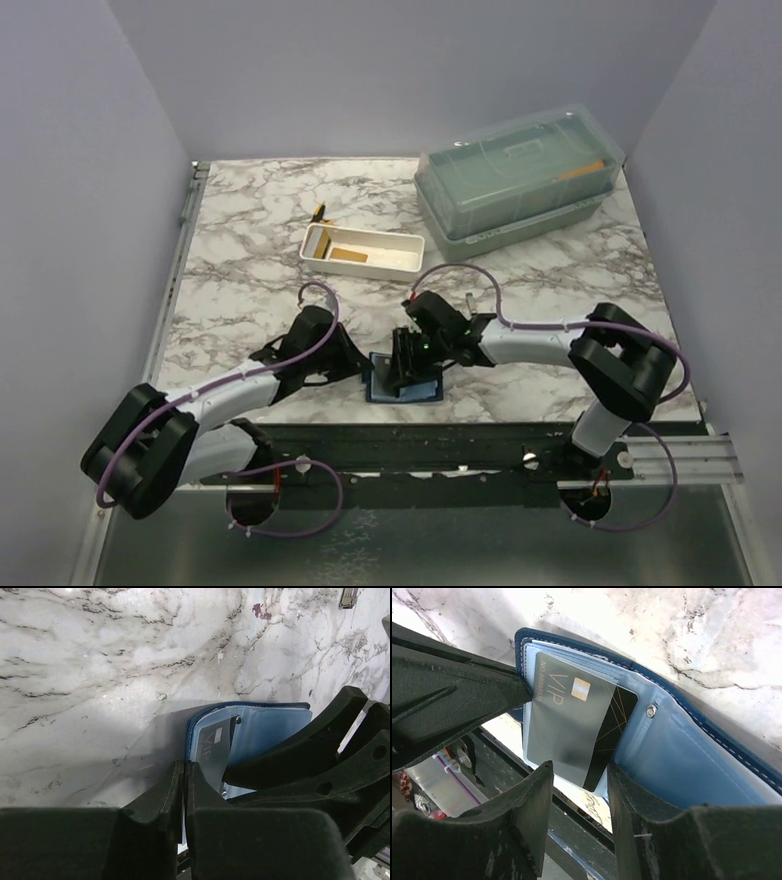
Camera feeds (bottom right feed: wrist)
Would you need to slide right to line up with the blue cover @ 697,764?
Yes
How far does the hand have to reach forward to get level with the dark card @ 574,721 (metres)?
0.011
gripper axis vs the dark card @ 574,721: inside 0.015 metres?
No
